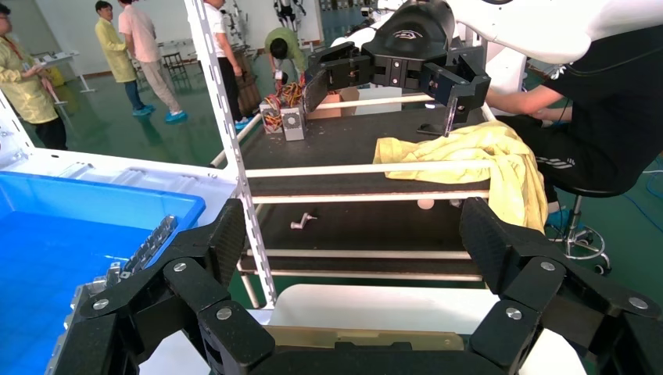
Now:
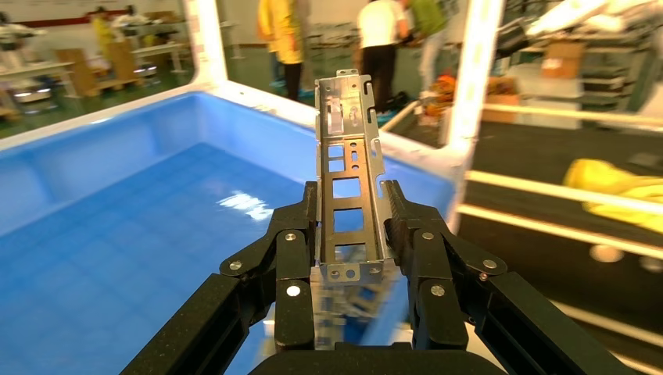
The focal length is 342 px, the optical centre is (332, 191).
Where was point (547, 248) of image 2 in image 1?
[387, 210]
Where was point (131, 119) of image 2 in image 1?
out of view
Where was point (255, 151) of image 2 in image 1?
[64, 208]
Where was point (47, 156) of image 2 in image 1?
out of view
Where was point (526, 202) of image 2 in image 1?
[345, 182]
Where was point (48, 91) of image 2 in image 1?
out of view
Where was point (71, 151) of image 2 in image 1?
out of view
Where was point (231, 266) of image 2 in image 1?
on the gripper
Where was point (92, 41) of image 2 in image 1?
out of view
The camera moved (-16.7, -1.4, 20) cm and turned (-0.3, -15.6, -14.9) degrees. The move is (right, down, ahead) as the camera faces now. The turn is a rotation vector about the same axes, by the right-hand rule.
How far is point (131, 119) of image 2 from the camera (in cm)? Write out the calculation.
Same point in image 1: out of view, so can't triangulate
Estimated depth ~ 38.8 cm
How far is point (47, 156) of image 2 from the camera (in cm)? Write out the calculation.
Same point in image 1: out of view, so can't triangulate
Estimated depth ~ 32.4 cm
